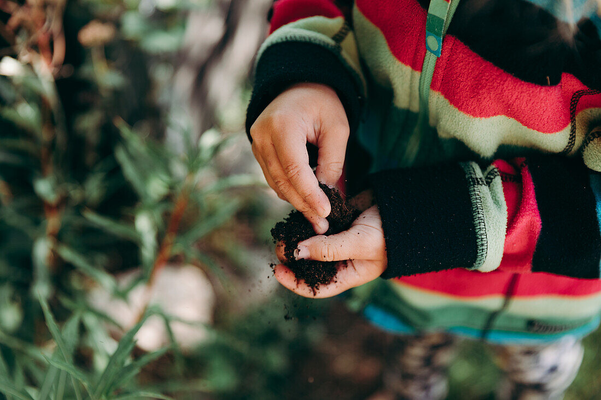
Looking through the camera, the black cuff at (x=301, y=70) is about 29.4 cm away.
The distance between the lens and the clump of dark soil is 28.1 cm.
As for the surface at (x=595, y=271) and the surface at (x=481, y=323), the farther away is the surface at (x=481, y=323).
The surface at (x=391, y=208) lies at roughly 27.5 cm from the camera.
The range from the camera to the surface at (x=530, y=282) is 32.6 cm.
